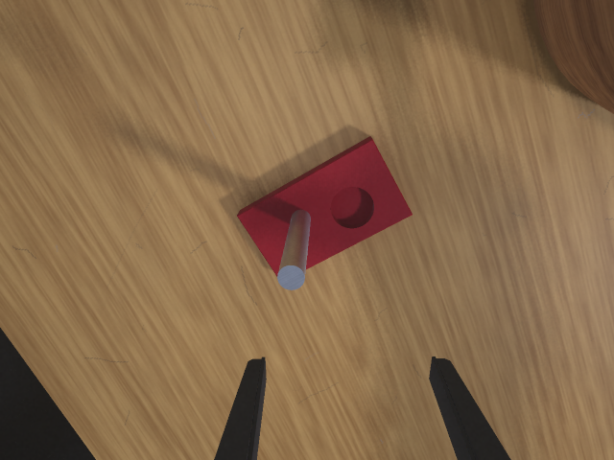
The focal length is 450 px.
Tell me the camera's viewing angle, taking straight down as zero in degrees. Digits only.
20
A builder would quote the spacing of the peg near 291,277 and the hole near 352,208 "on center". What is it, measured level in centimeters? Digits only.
2.7
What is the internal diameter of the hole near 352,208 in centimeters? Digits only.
2.2
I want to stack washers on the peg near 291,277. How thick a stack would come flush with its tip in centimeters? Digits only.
6.9
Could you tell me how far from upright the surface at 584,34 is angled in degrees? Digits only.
10
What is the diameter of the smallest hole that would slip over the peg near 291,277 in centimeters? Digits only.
1.0
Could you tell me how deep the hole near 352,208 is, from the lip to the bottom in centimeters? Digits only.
0.6
